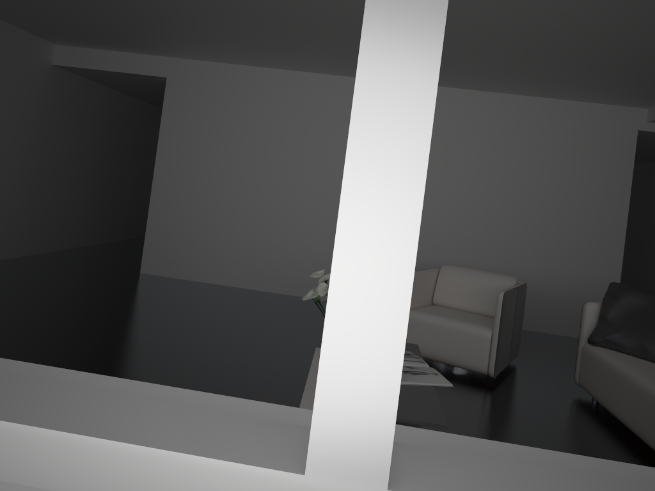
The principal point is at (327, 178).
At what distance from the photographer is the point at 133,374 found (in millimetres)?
3281

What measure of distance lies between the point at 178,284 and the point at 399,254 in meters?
5.85

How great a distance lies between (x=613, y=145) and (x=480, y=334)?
10.4ft

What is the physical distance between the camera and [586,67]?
4.69 meters

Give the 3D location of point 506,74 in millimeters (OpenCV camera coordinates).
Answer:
(1679, -969, 5272)

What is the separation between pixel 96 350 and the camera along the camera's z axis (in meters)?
3.61

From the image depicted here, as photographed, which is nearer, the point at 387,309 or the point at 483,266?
the point at 387,309

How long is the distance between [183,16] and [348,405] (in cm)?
464

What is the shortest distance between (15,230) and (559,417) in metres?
5.77

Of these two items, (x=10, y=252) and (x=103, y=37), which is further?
(x=10, y=252)

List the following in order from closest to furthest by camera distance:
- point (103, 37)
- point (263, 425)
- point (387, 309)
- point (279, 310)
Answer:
point (387, 309), point (263, 425), point (279, 310), point (103, 37)

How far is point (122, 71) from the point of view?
257 inches

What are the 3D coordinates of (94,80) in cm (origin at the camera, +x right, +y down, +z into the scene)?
(-310, -129, 750)

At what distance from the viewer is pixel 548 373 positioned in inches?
175

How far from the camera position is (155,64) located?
6497 mm

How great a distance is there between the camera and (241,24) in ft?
15.5

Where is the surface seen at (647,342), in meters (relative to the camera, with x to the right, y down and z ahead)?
(2.07, 1.07, 3.65)

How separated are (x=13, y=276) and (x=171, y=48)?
2767 millimetres

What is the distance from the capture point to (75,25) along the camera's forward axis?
5.52 m

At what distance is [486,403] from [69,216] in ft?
19.4

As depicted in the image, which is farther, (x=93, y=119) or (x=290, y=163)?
(x=93, y=119)

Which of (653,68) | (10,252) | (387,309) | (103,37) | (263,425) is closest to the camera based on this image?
(387,309)

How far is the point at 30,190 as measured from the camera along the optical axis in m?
6.50
